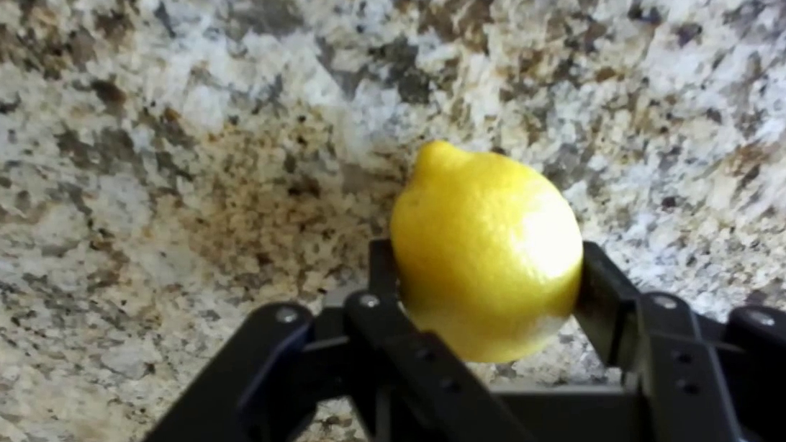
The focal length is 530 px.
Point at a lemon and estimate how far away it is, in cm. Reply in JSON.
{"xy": [486, 230], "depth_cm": 13.8}
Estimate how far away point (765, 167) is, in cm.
18.8
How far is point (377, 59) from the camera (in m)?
0.159
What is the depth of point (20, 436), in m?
0.226
